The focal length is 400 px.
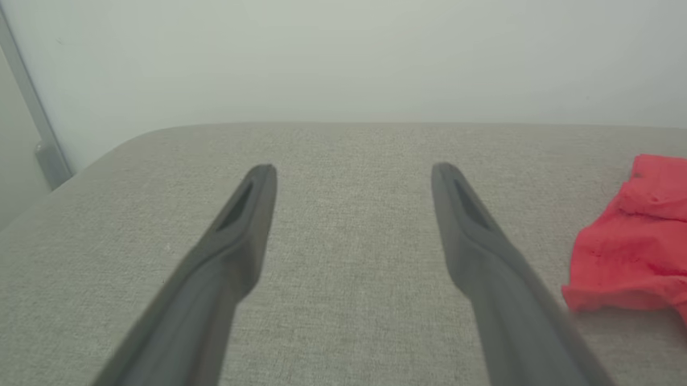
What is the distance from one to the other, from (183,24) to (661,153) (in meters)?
0.710

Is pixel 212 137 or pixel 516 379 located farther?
pixel 212 137

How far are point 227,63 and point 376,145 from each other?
0.391m

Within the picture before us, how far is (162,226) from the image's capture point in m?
0.346

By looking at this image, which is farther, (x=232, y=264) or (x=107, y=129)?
(x=107, y=129)

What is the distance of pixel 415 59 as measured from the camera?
63.3 cm

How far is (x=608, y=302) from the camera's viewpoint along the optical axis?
0.213 metres

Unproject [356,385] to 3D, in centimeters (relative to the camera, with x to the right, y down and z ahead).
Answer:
(0.7, 10.3, 22.2)

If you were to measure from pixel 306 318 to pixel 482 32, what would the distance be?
52.9 cm

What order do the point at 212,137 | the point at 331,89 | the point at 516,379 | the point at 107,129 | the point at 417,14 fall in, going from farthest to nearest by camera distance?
the point at 107,129 > the point at 331,89 > the point at 417,14 > the point at 212,137 > the point at 516,379

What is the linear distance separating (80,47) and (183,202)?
0.555 metres

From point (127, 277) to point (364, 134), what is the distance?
0.278 metres

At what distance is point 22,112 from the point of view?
0.766 meters

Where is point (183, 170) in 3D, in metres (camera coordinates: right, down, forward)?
(-0.171, -0.025, 0.430)

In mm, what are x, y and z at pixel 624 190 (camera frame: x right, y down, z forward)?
(213, -1, 286)

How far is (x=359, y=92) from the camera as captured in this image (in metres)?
0.683

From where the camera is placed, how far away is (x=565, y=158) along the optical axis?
0.382m

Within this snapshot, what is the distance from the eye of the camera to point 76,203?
406 millimetres

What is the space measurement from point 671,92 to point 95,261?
0.816 metres

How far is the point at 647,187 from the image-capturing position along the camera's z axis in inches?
11.51

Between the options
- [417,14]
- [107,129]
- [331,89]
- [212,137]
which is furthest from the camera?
[107,129]

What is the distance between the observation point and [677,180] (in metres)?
0.299

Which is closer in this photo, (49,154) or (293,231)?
(293,231)
